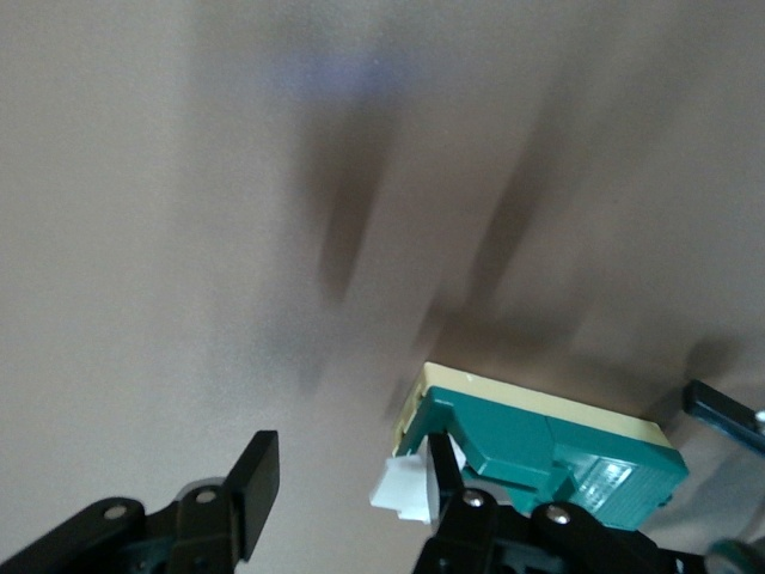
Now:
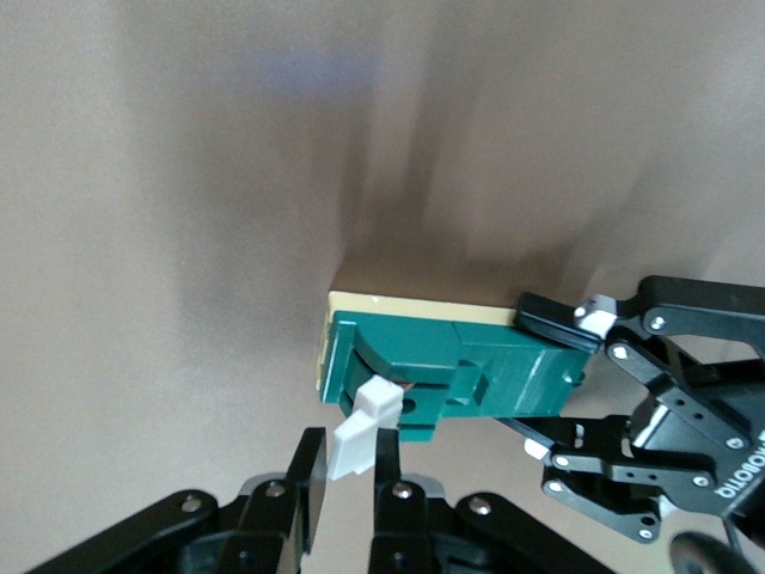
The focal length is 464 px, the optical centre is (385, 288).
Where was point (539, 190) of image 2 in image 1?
[670, 293]
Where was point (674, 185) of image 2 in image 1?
out of view
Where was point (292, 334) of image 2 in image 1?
[371, 395]
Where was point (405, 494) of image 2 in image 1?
on the gripper
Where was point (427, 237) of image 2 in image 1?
[535, 322]
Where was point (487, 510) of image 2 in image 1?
on the gripper
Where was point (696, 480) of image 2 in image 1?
out of view
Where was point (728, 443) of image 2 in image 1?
out of view
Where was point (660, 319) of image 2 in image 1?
out of view
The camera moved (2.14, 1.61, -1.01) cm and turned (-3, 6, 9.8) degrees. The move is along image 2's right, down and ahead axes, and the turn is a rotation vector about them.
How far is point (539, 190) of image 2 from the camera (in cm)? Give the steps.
Same point in image 1: (670, 293)
Lens distortion: small
Without the rotation = (670, 293) rotated by (3, -6, -9.8) degrees = (603, 227)
Shift in x = 603 - 539 = 64 px
Pixels from centre = 603 - 385 = 218 px
Depth = (focal length * move right - pixels from centre * move ahead) / shift = (464 * 2.14 - 218 * (-1.01)) / 64 = (992.96 - (-220.18)) / 64 = 1213.14 / 64 = 19.0 cm
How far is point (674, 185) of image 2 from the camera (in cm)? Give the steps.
Same point in image 1: out of view, so can't triangulate
Depth by eye ~ 19.4 cm
